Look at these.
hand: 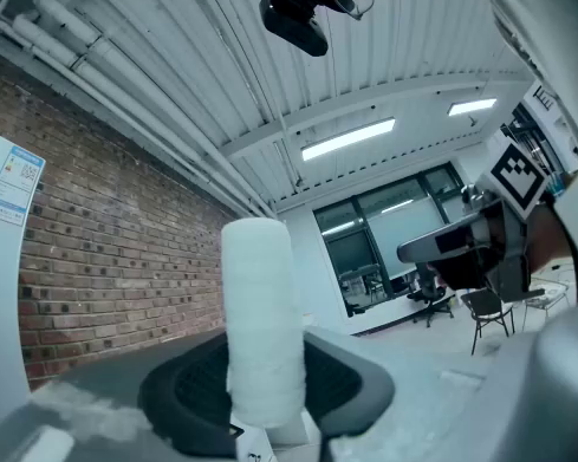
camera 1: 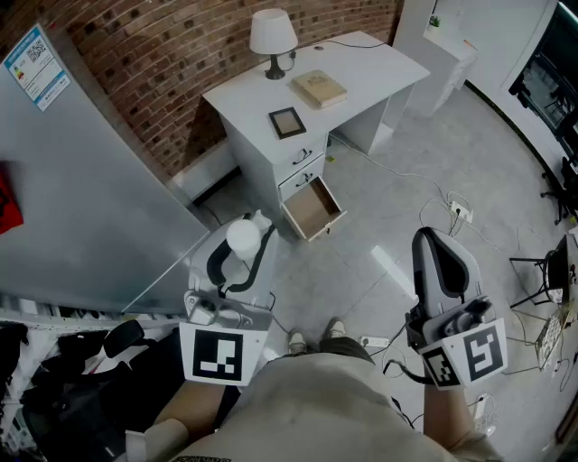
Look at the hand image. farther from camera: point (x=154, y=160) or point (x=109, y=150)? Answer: point (x=154, y=160)
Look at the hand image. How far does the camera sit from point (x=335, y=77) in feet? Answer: ~4.8 ft
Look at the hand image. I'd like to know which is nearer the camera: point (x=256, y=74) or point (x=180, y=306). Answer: point (x=180, y=306)
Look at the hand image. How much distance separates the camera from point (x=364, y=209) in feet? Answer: ~11.5 ft
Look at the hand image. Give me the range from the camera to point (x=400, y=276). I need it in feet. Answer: ~10.0 ft
